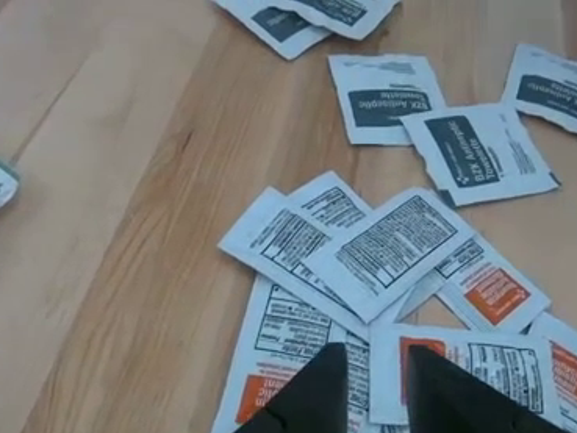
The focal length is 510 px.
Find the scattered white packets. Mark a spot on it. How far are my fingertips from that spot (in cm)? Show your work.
Where the fingertips would meet: at (375, 362), depth ≈ 10.9 cm
Scattered white packets: at (368, 252), depth ≈ 17.8 cm
Forward = object depth - fingertip depth = 17.8 - 10.9 = 6.9 cm
Right of the fingertips ≈ 0.4 cm
Down from the fingertips ≈ -2.7 cm
Distance = √(forward² + right² + down²) = √(6.9² + 0.4² + (-2.7)²) = 7.4 cm
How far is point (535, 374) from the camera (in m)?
0.165
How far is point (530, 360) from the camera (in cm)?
16.7
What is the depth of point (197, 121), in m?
0.204
